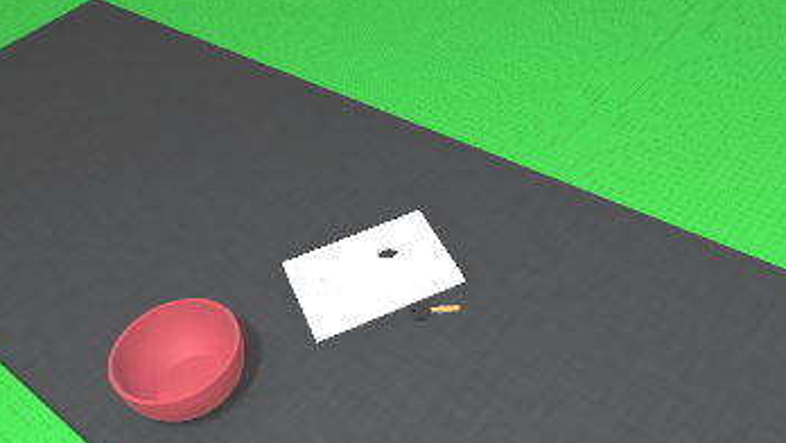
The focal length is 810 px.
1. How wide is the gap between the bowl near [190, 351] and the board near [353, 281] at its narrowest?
7.2 centimeters.
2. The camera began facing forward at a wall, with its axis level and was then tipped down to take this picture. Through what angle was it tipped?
42°.
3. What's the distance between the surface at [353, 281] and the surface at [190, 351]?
17.9 centimeters.
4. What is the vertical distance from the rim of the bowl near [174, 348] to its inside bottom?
5.6 centimeters.
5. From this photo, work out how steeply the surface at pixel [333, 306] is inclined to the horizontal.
0°.
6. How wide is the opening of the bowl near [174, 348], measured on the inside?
11.5 centimeters.
